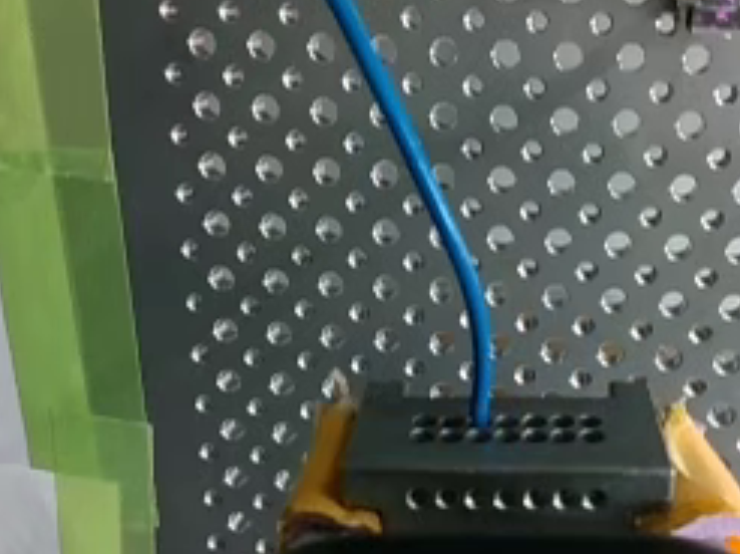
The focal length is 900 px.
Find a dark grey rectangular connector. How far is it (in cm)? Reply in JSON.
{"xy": [564, 471], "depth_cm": 11.1}
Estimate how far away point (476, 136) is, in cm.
29.8
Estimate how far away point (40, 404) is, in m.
0.349
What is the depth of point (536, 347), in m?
0.320
